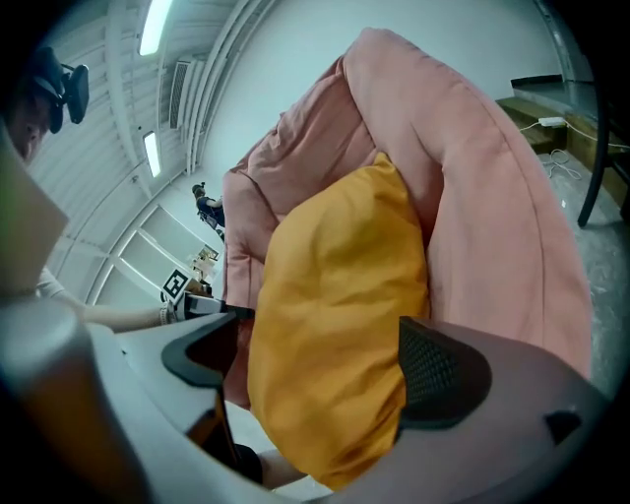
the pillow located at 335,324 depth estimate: 14.1 cm
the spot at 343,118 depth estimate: 24.1 cm
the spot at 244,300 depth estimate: 35.8 cm
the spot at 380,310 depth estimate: 13.1 cm
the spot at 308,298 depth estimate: 17.1 cm
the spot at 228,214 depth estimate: 43.7 cm
